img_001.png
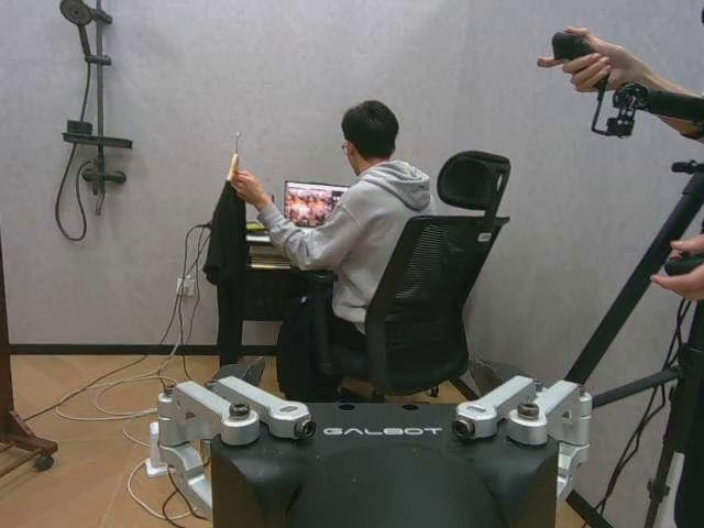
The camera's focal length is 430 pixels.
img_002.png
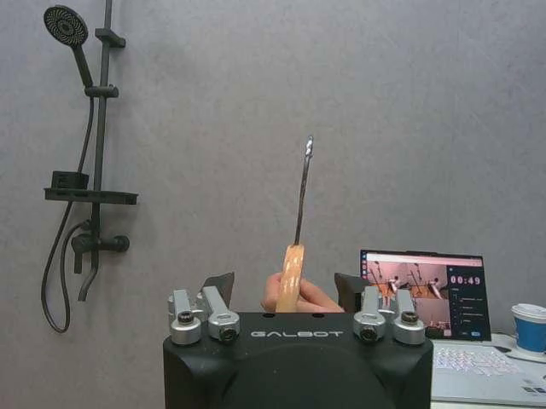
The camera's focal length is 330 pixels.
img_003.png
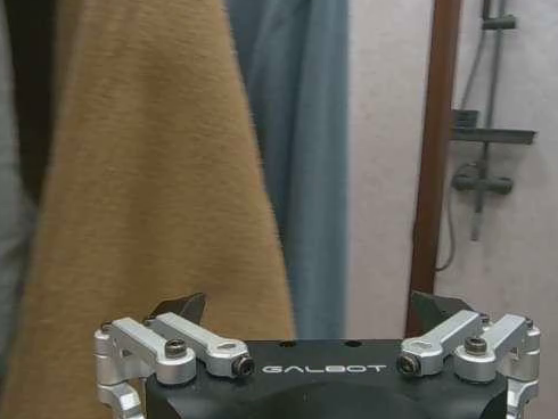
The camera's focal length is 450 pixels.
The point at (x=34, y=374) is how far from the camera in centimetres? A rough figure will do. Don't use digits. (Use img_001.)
Two hundred two centimetres

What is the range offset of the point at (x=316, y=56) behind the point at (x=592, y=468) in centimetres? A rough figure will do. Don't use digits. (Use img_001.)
Seventy-nine centimetres

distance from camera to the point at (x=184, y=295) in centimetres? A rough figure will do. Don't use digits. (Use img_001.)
Two hundred thirty centimetres

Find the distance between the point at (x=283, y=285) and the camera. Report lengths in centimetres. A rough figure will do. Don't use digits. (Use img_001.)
Two hundred sixteen centimetres

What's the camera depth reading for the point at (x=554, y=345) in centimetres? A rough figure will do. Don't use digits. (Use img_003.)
One hundred fifty-one centimetres

